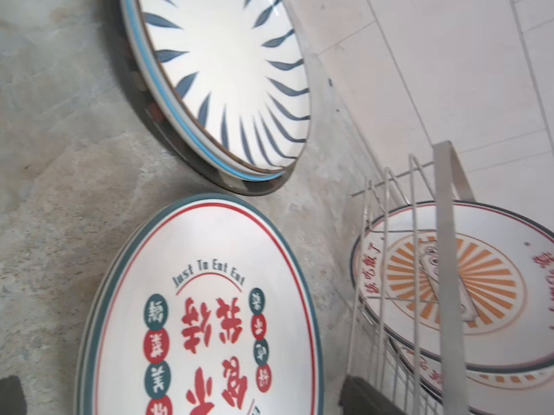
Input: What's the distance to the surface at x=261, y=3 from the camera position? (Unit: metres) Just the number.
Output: 0.326
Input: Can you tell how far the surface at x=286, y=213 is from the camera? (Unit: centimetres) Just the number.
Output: 34.8
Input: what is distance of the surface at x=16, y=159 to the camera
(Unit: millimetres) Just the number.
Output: 138
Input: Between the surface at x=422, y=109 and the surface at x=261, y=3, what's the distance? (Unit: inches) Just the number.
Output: 13.5
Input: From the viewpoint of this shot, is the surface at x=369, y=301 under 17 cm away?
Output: no
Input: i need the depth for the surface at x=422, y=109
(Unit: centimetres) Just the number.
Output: 58.5
